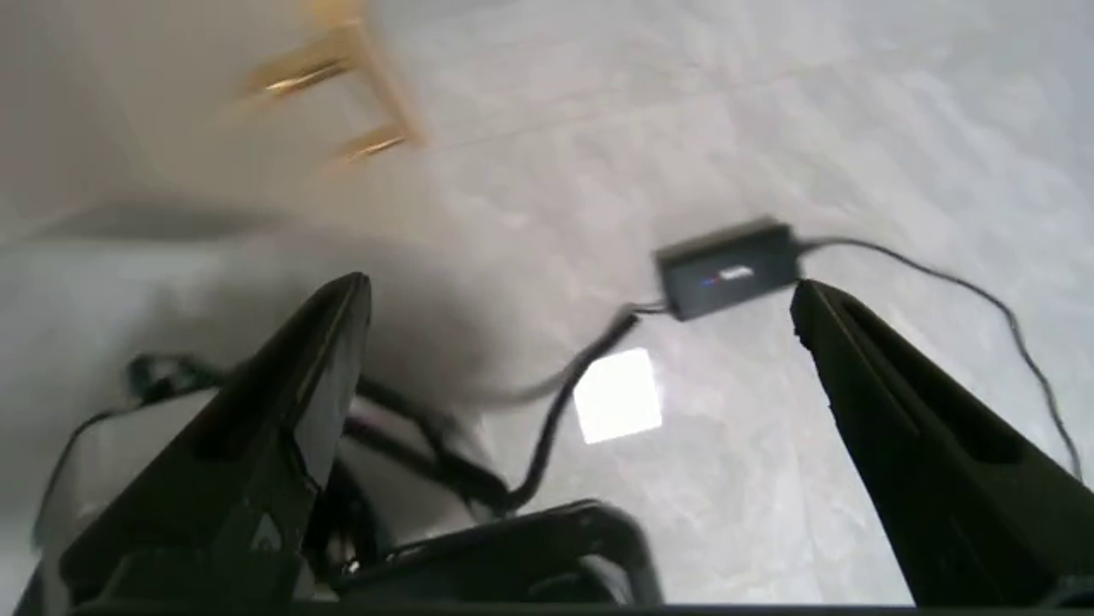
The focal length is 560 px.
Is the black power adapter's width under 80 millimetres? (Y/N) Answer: N
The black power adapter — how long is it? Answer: 226 millimetres
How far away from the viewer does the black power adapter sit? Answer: 887 millimetres
